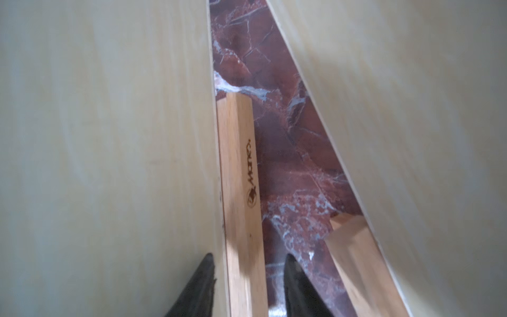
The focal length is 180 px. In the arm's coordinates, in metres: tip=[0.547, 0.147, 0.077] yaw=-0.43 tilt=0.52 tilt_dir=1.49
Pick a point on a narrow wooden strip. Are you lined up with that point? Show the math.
Narrow wooden strip: at (236, 136)
Going straight down, the gripper lands at: (251, 254)
Error right in the picture ~ -0.009 m
Error up in the picture ~ 0.062 m
Picture right, in the arm's axes = (cos(yaw), sin(yaw)) = (cos(-0.43), sin(-0.43)) = (0.909, -0.417)
Picture up, in the arm's axes = (-sin(yaw), cos(yaw)) = (0.417, 0.909)
Move = error right * picture right + error up * picture up = -0.009 * (0.909, -0.417) + 0.062 * (0.417, 0.909) = (0.018, 0.060) m
New position = tip + move = (0.547, 0.147) + (0.018, 0.060) = (0.565, 0.207) m
Length of the move = sqrt(0.018**2 + 0.060**2) = 0.063 m
Lined up (within 0.02 m)? 0.063 >= 0.02, so no
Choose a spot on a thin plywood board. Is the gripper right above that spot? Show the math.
Thin plywood board: at (384, 111)
Going straight down, the gripper lands at: (251, 254)
Error right in the picture ~ 0.056 m
Error up in the picture ~ 0.067 m
Picture right, in the arm's axes = (cos(yaw), sin(yaw)) = (cos(-0.43), sin(-0.43)) = (0.909, -0.417)
Picture up, in the arm's axes = (-sin(yaw), cos(yaw)) = (0.417, 0.909)
Move = error right * picture right + error up * picture up = 0.056 * (0.909, -0.417) + 0.067 * (0.417, 0.909) = (0.079, 0.038) m
New position = tip + move = (0.547, 0.147) + (0.079, 0.038) = (0.626, 0.185) m
Length of the move = sqrt(0.079**2 + 0.038**2) = 0.088 m
Lined up (within 0.02 m)? 0.088 >= 0.02, so no
